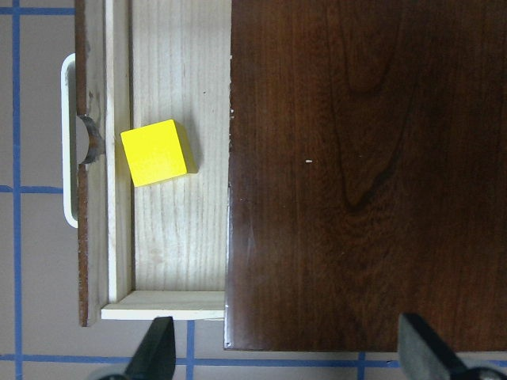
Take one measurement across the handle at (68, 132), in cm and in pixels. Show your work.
Real span ≈ 15.8 cm
Opposite edges: (67, 56), (70, 224)
Span in pixels = √((70 − 67)² + (224 − 56)²) = 168 px
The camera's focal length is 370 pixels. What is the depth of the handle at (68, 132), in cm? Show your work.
Distance from the camera = focal length × real span ÷ span in pixels = 370 × 15.8 ÷ 168 = 34.8 cm
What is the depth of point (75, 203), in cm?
36.0
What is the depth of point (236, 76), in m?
0.286
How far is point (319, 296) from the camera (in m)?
0.297
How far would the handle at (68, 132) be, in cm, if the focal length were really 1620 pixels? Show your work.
Distance from the camera = focal length × real span ÷ span in pixels = 1620 × 15.8 ÷ 168 = 152.4 cm
